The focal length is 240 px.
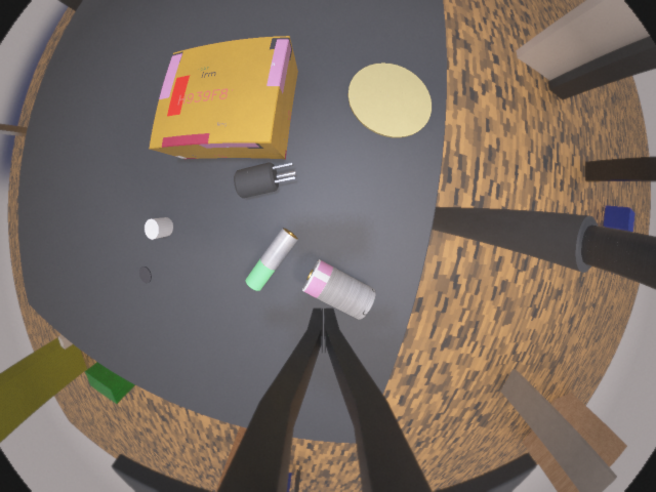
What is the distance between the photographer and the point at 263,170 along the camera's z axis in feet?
0.64

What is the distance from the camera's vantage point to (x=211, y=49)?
141 mm

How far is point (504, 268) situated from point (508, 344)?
0.59 m

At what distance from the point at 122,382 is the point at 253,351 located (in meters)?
1.32

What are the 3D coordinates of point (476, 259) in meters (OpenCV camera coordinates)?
(0.796, 0.074, 1.117)

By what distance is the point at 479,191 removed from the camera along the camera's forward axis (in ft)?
3.47

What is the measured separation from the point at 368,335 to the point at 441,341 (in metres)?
1.21

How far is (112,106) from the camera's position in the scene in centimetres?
20.1

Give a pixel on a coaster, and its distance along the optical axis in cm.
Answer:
[390, 100], 20.4 cm

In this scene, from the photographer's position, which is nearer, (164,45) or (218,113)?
(218,113)

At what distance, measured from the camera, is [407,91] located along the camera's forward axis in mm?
202

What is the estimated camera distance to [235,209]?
0.744 feet

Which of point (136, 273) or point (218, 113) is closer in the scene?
point (218, 113)

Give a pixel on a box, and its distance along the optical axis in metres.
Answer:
(228, 100), 0.150 metres

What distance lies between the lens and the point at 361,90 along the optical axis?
0.20m

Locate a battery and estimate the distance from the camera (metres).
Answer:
[271, 259], 0.216 metres

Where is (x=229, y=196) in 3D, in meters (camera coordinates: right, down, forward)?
(-0.100, -0.050, 0.224)

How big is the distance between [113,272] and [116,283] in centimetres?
1.7

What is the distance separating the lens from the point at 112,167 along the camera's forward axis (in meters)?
0.22

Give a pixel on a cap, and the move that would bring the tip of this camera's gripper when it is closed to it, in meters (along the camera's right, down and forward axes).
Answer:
(158, 228), offset (-0.171, -0.062, 0.058)

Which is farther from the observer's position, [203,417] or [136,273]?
[203,417]

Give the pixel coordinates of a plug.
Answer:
(260, 179)
